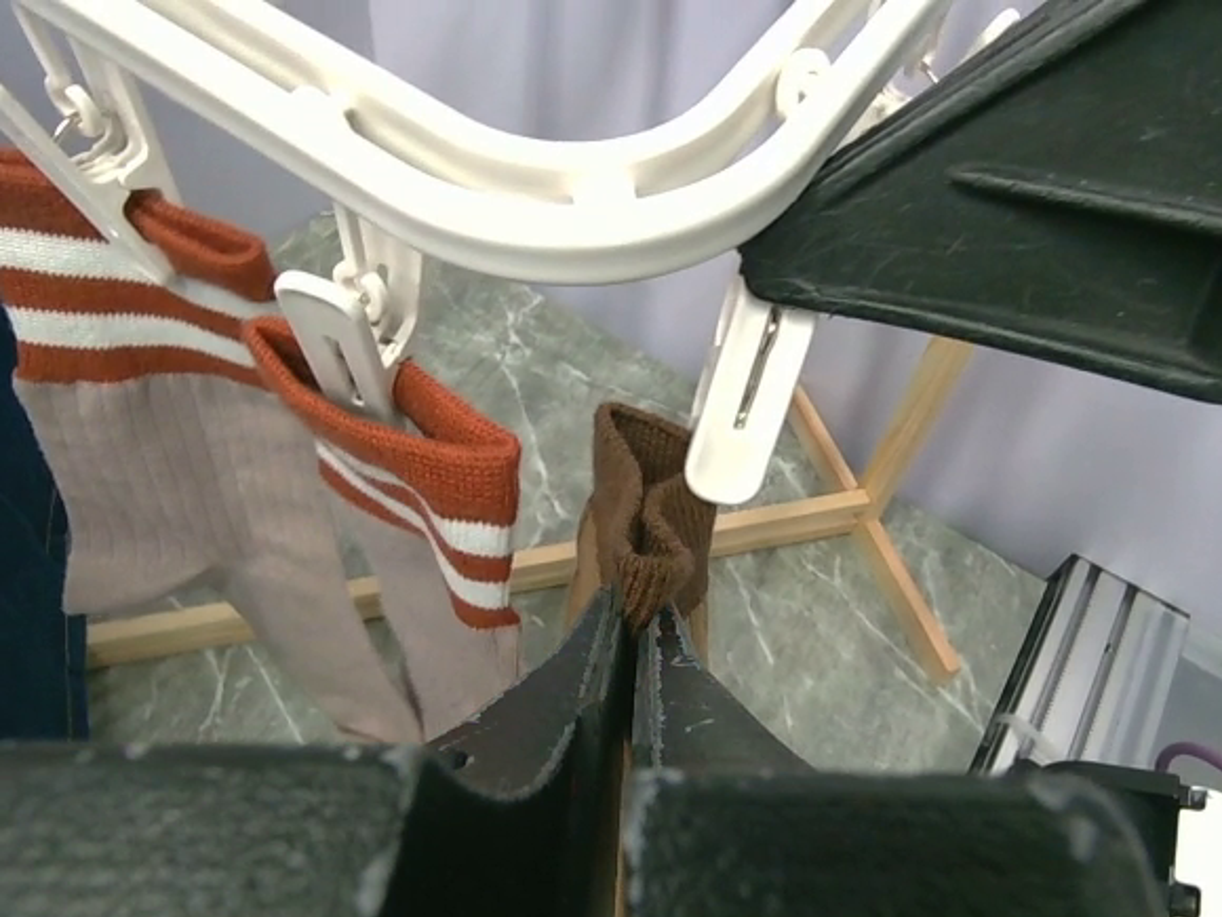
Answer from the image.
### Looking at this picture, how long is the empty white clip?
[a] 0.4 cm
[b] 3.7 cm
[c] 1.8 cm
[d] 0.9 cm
b

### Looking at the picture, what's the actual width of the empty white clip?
1.5 cm

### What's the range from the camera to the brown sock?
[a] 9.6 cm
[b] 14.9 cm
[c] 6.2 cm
b

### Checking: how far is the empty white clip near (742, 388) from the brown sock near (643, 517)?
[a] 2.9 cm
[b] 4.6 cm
a

